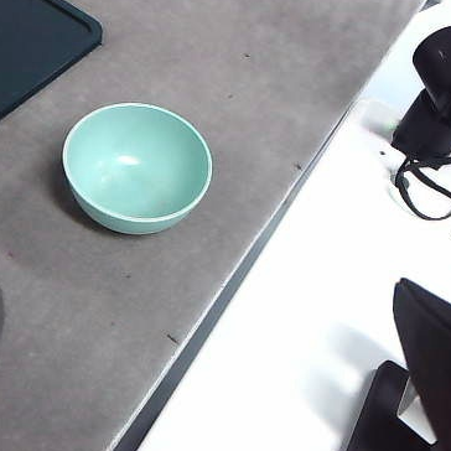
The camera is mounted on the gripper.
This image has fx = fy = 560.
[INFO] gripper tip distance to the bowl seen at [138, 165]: 39 centimeters
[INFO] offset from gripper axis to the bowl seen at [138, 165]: 6 centimeters left / 11 centimeters down
